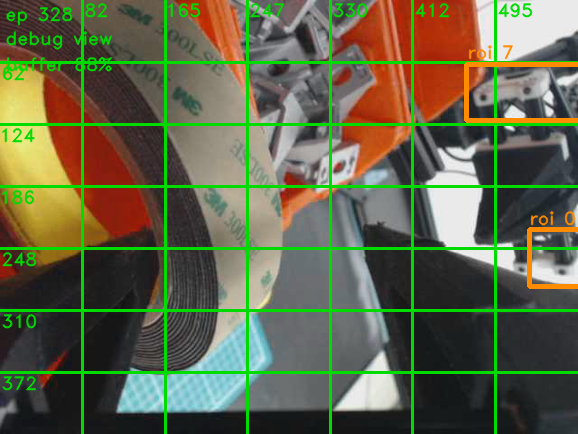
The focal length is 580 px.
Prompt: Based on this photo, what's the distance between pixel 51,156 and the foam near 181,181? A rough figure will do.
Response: roughly 9 centimeters

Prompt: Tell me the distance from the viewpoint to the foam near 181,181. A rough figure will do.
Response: roughly 12 centimeters

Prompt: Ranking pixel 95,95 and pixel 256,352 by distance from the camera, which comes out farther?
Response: pixel 256,352

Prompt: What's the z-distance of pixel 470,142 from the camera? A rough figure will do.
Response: roughly 65 centimeters

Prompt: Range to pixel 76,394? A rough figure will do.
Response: roughly 12 centimeters

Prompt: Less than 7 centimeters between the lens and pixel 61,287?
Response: no

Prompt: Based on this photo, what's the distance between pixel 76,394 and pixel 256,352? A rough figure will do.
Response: roughly 51 centimeters

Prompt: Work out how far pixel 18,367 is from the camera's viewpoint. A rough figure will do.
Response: roughly 9 centimeters

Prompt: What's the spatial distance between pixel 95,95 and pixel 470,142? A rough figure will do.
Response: roughly 59 centimeters

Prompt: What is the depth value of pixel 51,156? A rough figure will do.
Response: roughly 19 centimeters

